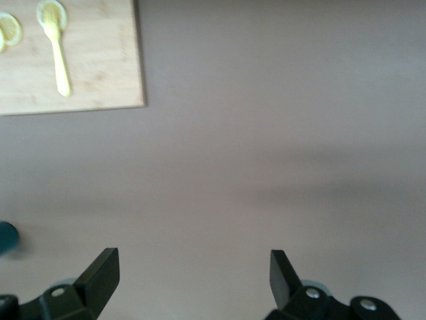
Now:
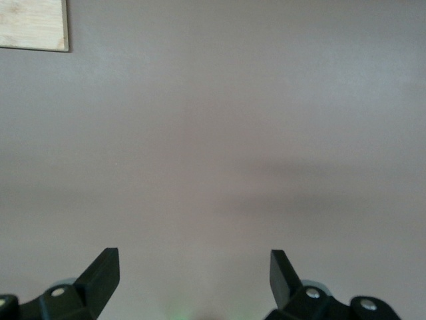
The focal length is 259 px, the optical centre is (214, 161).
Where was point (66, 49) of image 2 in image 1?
[143, 104]
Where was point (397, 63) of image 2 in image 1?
out of view
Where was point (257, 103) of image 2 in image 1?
[330, 134]
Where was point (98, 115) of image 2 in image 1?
[174, 160]
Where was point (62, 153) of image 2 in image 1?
[144, 198]
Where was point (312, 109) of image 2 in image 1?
[391, 133]
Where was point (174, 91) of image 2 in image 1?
[245, 130]
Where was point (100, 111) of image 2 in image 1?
[175, 156]
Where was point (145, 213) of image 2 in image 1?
[223, 249]
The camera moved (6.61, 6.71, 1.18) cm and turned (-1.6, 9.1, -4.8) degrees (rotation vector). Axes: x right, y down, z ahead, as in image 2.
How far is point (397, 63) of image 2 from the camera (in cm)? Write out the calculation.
In image 1: out of view, so can't triangulate
Depth: about 53.8 cm
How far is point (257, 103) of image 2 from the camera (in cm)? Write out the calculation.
In image 1: (330, 134)
Lens distortion: small
With the camera's turn undone = (330, 134) rotated by (1.6, -9.1, 4.8) degrees = (286, 136)
Disparity in y = 136 - 103 = 33 px
Pixels from centre = 136 - 161 = -25 px
Depth = (focal length * move down - pixels from centre * move ahead) / disparity = (259 * 6.71 - (-25) * 1.18) / 33 = (1737.89 - (-29.5)) / 33 = 1767.39 / 33 = 53.6 cm
